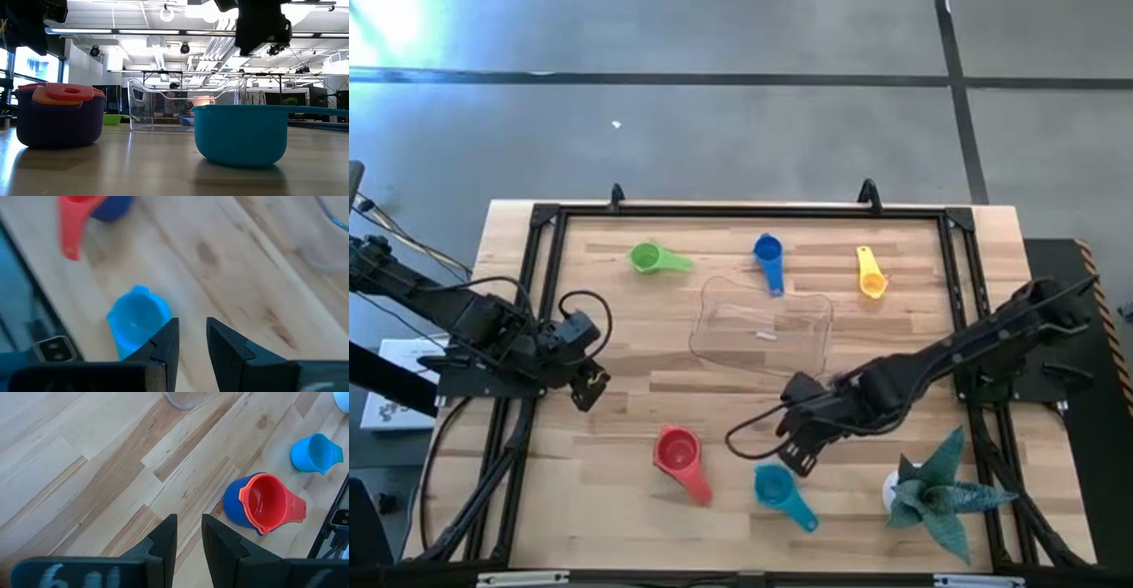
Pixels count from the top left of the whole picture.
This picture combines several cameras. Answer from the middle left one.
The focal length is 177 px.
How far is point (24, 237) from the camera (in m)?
0.311
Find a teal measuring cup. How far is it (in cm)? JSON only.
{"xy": [136, 324], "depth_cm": 23.0}
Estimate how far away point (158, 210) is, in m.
0.237
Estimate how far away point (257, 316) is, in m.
0.208
